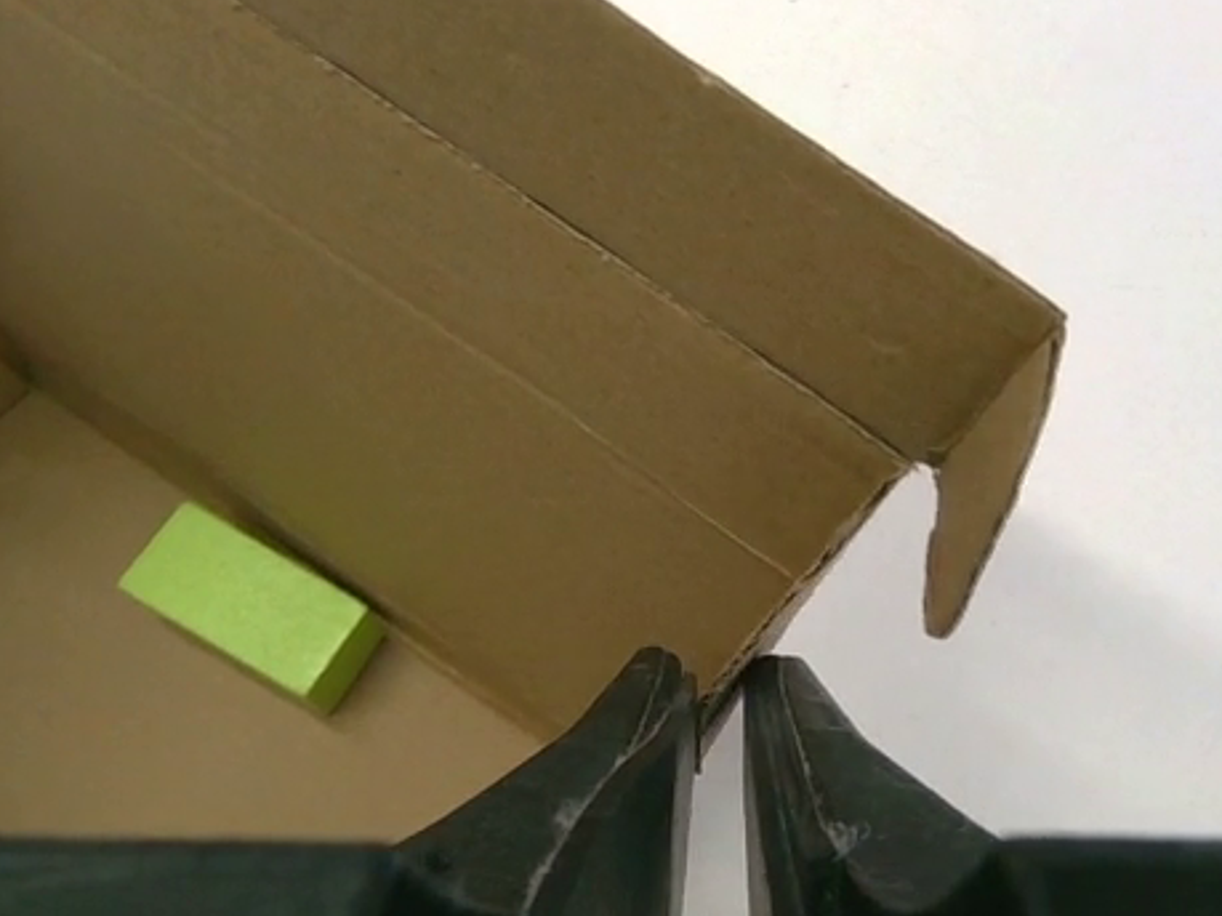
<question>To find the small green block at (211, 579) in a copy of this photo flipped top-to-bottom, should you look on the left or right?
A: left
B: right</question>
<answer>A</answer>
<question>Which side edge of the frame is the small green block at (211, 579) farthest from: right or left?
A: right
B: left</question>
<answer>A</answer>
